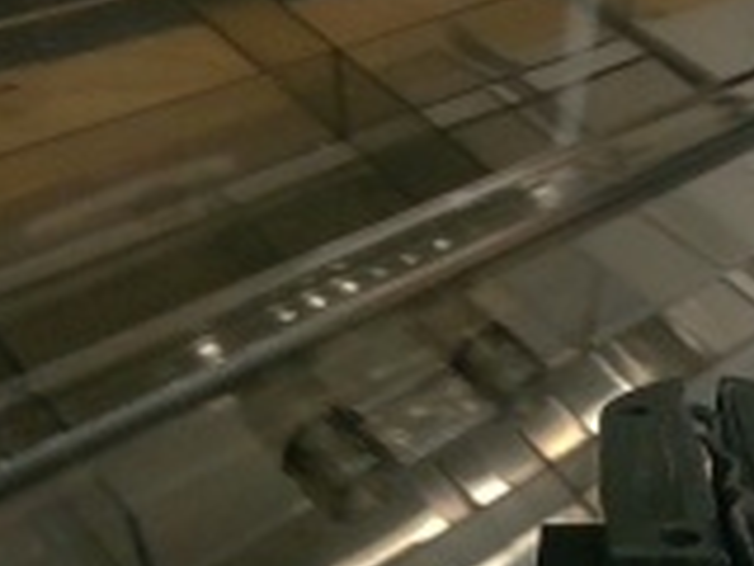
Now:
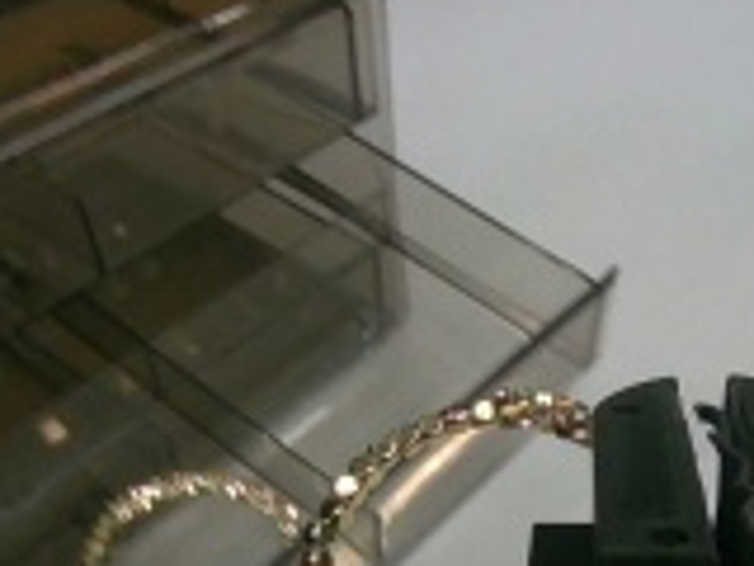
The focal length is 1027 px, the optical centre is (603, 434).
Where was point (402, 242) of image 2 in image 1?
out of view
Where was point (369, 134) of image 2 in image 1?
out of view
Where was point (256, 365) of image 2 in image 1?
hidden
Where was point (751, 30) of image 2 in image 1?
out of view
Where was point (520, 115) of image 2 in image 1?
out of view
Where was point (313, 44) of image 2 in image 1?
out of view
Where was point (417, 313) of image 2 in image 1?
out of view
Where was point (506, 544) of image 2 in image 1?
out of view
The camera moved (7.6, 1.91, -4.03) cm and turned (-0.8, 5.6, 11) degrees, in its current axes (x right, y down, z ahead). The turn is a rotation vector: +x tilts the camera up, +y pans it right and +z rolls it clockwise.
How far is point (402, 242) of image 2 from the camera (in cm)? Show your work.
Same point in image 1: out of view, so can't triangulate
Depth by eye ≈ 25.9 cm
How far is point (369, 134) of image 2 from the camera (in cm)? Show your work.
Same point in image 1: out of view, so can't triangulate
Depth by eye ≈ 24.7 cm
